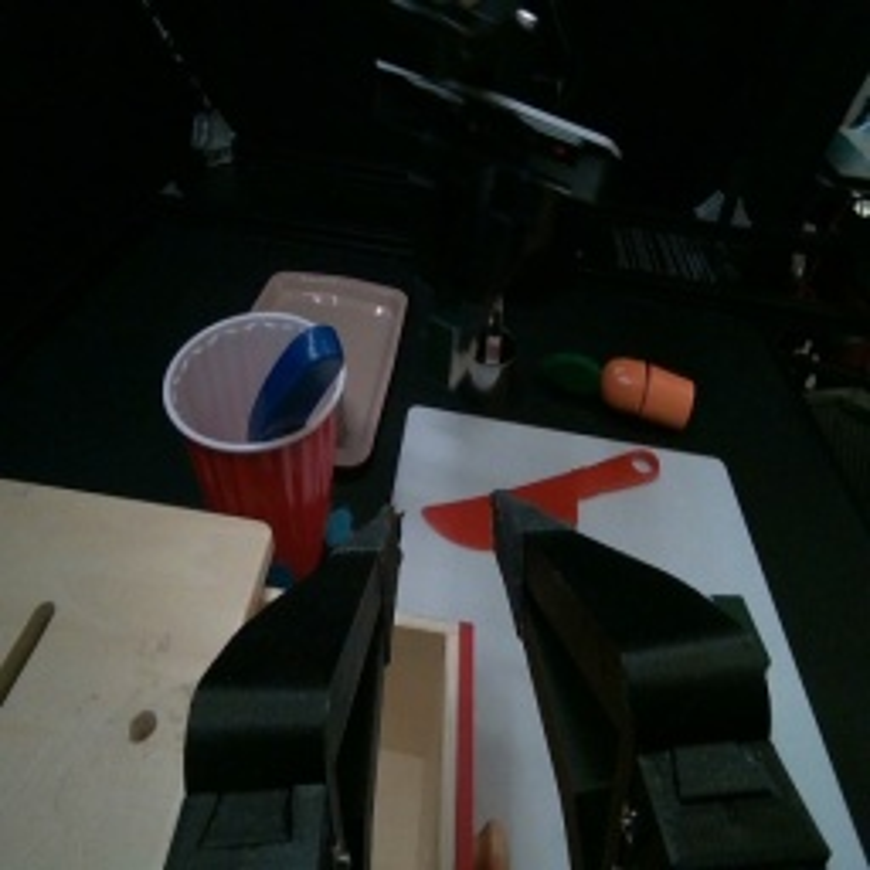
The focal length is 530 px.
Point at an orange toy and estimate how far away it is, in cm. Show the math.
Pixel: (647, 389)
Opposite edges: (604, 374), (692, 409)
Size in pixels = sqrt((692 - 604)^2 + (409 - 374)^2) = 95 px
True size: about 6.9 cm
Depth = focal length * true size / size in pixels = 530 * 6.9 / 95 = 38.5 cm
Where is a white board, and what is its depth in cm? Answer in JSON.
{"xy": [630, 535], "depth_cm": 35.4}
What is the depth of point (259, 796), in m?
0.069
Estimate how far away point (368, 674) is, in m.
0.112
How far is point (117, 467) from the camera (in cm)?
35.9
